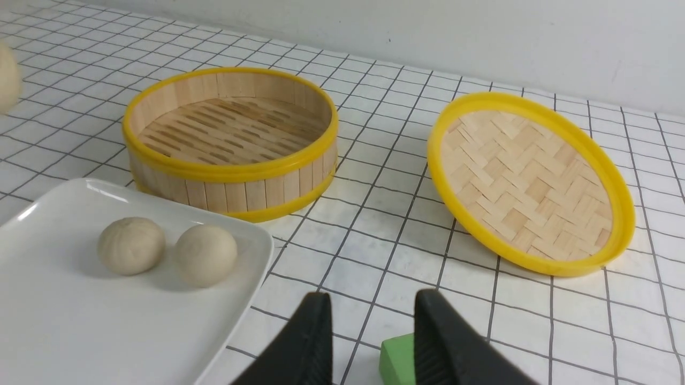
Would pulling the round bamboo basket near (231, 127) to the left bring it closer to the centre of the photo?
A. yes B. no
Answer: B. no
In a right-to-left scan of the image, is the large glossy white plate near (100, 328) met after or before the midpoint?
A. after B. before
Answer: A. after
